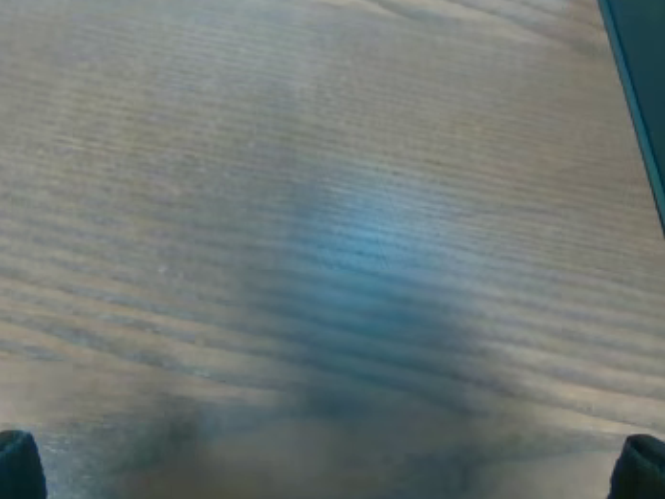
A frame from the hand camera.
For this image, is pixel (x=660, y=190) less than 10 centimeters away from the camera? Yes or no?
No.
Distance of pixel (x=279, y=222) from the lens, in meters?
0.217 meters.
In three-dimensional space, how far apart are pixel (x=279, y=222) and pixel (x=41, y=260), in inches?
3.1 inches.
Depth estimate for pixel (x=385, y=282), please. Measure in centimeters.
21.3 centimeters.
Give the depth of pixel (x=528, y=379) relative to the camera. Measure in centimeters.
20.5 centimeters.
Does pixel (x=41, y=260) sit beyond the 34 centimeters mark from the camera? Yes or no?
No.
